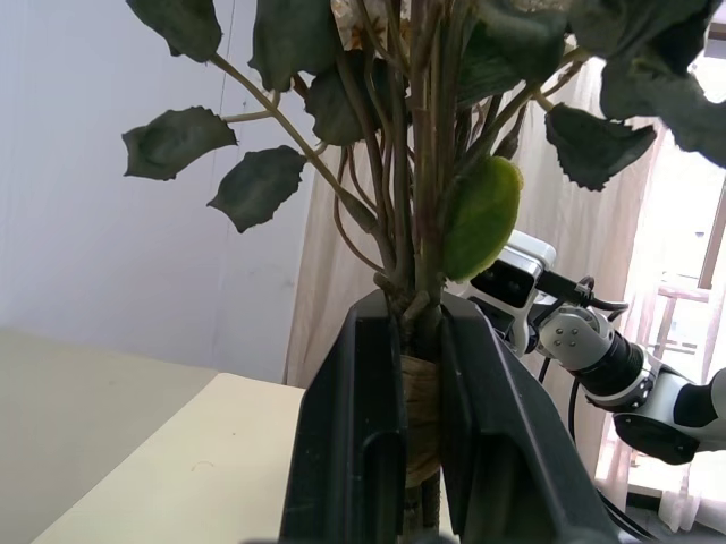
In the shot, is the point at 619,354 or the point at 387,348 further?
the point at 619,354

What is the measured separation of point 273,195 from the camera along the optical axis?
10.7cm

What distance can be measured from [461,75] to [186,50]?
0.06 meters

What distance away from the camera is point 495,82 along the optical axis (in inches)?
3.02

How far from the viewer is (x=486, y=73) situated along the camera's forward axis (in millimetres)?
76

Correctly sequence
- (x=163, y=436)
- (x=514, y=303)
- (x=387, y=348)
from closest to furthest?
(x=387, y=348) < (x=514, y=303) < (x=163, y=436)

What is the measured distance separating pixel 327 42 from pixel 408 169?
0.03 meters

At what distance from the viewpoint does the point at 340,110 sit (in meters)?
0.09

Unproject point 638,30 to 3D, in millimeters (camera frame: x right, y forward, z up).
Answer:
(46, 73, 41)

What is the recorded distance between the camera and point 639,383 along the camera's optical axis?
1.181ft

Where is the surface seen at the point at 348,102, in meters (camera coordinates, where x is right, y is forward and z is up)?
(-0.003, 0.087, 0.034)

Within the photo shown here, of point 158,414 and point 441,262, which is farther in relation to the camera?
point 158,414

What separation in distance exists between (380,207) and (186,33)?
0.06 m

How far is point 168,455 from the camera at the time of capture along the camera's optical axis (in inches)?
19.50

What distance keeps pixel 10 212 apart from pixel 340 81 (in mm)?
851

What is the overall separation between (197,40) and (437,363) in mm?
85

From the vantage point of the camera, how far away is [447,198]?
8.2 cm

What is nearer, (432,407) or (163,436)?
(432,407)

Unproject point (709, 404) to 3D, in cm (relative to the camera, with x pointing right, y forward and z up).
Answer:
(26.8, 34.2, -10.1)

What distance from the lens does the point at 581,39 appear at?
0.246 ft

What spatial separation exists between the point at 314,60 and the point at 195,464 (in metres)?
0.50

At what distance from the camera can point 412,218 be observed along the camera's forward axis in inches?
3.31

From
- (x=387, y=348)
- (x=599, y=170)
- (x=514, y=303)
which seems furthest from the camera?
(x=514, y=303)
